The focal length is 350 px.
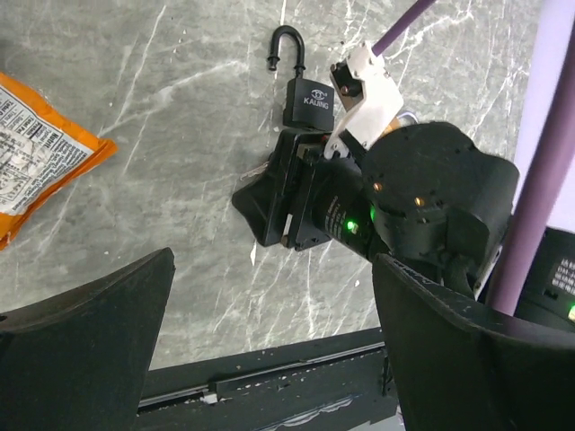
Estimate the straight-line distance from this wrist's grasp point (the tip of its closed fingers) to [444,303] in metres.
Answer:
0.076

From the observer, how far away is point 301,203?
27.4 centimetres

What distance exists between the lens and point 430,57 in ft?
1.707

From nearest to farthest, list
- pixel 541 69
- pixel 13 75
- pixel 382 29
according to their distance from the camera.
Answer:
pixel 13 75 < pixel 382 29 < pixel 541 69

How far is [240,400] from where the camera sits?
408 mm

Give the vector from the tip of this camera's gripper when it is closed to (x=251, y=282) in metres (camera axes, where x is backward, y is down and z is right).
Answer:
(-0.245, 0.055, -0.034)

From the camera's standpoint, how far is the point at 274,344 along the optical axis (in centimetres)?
42.7

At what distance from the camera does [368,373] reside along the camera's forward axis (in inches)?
21.20

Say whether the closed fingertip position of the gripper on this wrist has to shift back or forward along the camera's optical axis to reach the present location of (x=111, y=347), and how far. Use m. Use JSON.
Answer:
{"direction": "back", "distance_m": 0.052}

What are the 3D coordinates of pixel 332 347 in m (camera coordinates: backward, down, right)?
(-0.490, 0.182, 0.065)

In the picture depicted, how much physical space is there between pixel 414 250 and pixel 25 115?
23.8 centimetres

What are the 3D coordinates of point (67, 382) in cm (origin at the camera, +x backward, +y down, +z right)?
(-7.8, 3.7, -4.9)

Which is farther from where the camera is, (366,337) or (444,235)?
(366,337)

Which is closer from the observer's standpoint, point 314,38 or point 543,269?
point 543,269

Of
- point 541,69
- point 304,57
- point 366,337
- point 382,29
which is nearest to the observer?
point 304,57

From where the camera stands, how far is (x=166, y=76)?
0.312m

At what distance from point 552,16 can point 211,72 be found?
788 mm

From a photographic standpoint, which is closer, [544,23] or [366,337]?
[366,337]

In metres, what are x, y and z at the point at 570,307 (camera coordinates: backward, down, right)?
(-0.177, 0.046, 0.145)

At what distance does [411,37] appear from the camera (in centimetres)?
49.1

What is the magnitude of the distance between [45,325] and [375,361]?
1.781 ft

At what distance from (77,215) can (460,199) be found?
0.928 feet

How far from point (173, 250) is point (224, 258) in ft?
0.181

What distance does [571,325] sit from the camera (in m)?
0.174

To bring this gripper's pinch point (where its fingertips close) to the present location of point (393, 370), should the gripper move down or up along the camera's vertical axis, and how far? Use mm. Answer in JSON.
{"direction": "down", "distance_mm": 34}

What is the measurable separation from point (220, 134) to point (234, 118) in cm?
2.3

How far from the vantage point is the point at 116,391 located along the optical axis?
0.330 feet
